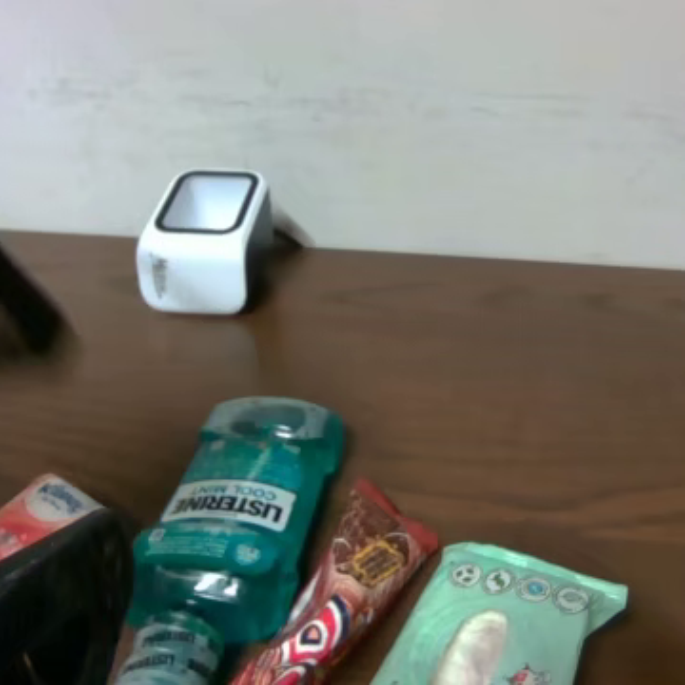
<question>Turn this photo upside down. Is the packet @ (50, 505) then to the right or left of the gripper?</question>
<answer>right</answer>
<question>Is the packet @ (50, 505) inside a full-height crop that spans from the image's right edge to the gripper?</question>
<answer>no</answer>
